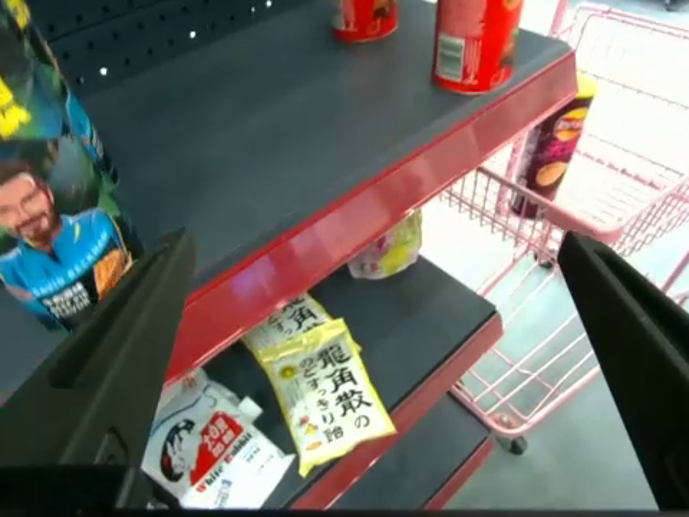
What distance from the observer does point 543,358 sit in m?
1.24

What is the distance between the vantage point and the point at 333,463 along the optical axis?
0.60 m

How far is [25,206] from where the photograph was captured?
0.19 metres

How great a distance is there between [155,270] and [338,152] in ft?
0.81

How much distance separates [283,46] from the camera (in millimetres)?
484

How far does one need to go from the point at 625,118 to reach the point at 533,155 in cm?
158.1

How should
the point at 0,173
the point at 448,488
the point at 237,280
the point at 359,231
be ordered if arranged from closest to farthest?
1. the point at 0,173
2. the point at 237,280
3. the point at 359,231
4. the point at 448,488

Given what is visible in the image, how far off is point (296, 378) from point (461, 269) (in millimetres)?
931

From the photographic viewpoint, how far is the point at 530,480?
1.05 m

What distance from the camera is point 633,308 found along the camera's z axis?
0.09 metres

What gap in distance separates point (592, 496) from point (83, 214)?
118.9 cm

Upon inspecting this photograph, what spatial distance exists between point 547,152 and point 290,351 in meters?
0.46

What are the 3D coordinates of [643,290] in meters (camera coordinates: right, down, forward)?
(0.063, 0.007, 0.098)

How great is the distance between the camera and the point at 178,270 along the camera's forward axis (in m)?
0.11

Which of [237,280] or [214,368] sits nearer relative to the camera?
[237,280]

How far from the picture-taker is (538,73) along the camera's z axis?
395mm

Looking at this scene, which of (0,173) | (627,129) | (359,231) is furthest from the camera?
(627,129)

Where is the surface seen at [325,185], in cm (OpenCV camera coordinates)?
(-1.3, -4.8, 31.3)

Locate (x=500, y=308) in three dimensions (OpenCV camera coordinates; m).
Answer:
(0.453, 0.145, 1.351)

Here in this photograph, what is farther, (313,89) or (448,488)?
(448,488)

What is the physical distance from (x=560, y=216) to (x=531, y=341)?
2.592 feet

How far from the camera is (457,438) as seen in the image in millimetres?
994

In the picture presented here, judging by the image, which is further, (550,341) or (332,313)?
(550,341)
